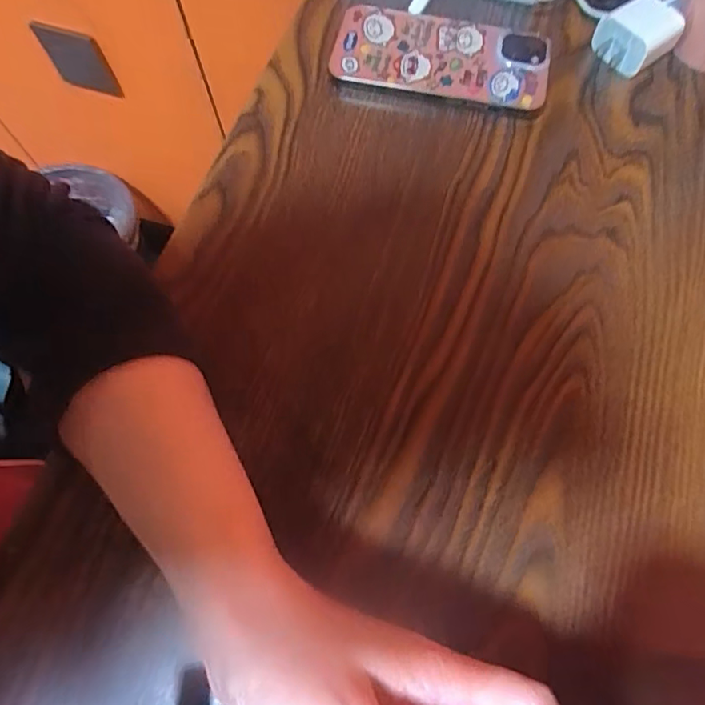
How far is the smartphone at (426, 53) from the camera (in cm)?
35.2
